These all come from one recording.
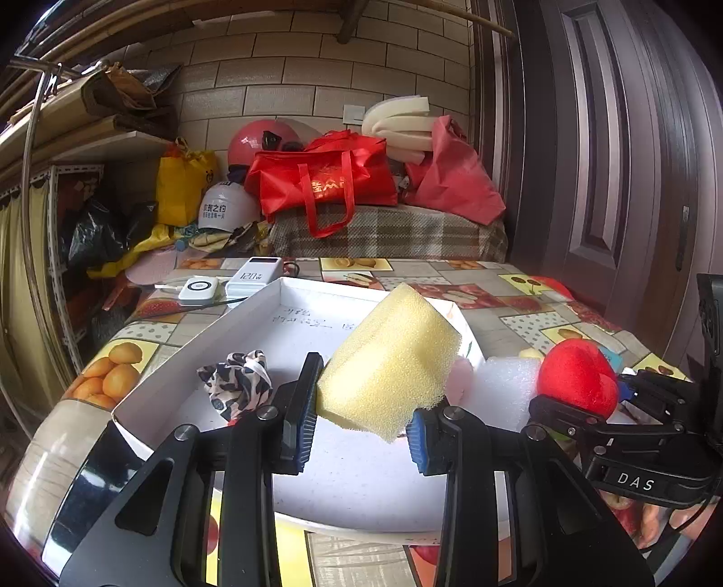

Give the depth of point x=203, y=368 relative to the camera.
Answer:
About 19.2 centimetres
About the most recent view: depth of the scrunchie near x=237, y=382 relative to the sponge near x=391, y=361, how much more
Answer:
About 8.2 centimetres
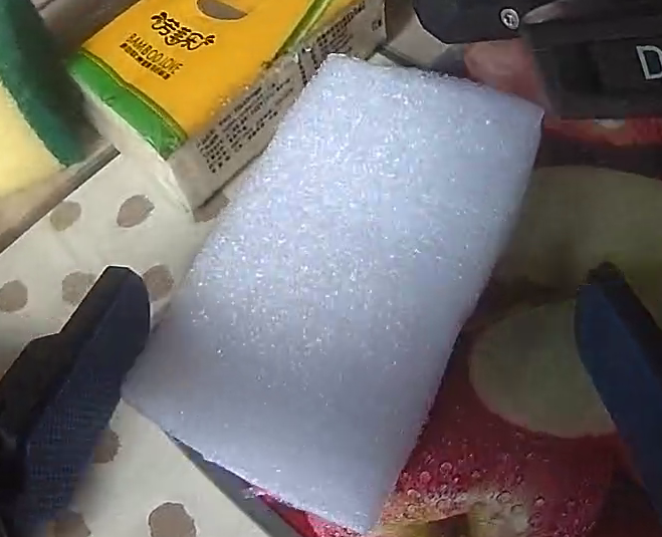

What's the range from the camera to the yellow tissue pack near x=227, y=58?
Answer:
About 12.6 centimetres
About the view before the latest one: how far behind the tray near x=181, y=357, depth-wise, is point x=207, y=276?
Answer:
About 28.2 centimetres
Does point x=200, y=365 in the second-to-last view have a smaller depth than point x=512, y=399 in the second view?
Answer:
No
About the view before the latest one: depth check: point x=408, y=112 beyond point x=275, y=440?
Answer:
Yes
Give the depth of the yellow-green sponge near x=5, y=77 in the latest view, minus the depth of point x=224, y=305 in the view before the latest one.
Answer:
-24.6 centimetres
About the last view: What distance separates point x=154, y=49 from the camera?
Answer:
About 13.4 centimetres
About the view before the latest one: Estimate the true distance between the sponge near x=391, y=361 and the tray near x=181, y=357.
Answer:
About 18.0 centimetres
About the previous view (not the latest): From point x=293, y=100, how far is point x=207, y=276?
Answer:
About 79.2 centimetres
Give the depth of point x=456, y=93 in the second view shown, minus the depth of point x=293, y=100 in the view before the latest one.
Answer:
-72.1 centimetres
